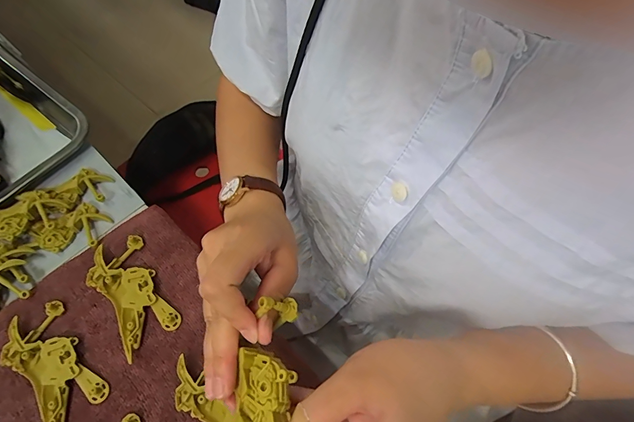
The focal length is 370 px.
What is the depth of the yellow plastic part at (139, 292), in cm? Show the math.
Edges: (137, 235), (129, 363)
True size ≈ 10.9 cm
Size in the image = √((137 − 129)² + (363 − 235)²) = 128 px
Depth = focal length × true size ÷ size in the image = 370 × 10.9 ÷ 128 = 31.5 cm
